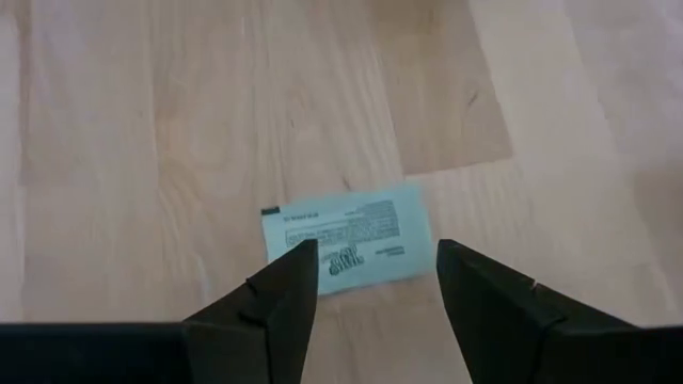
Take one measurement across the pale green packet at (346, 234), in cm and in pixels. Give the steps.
Real size ≈ 3.4 cm
Opposite edges: (340, 195), (356, 286)
Apparent size = √((356 − 340)² + (286 − 195)²) = 92 px
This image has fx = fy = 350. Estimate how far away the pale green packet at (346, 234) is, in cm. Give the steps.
Distance = focal length × real size ÷ apparent size = 350 × 3.4 ÷ 92 = 12.9 cm
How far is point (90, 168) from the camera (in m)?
0.129
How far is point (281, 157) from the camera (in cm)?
13.5
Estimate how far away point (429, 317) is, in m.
0.124
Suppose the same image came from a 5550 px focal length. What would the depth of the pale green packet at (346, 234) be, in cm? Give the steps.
Distance = focal length × real size ÷ apparent size = 5550 × 3.4 ÷ 92 = 205.1 cm
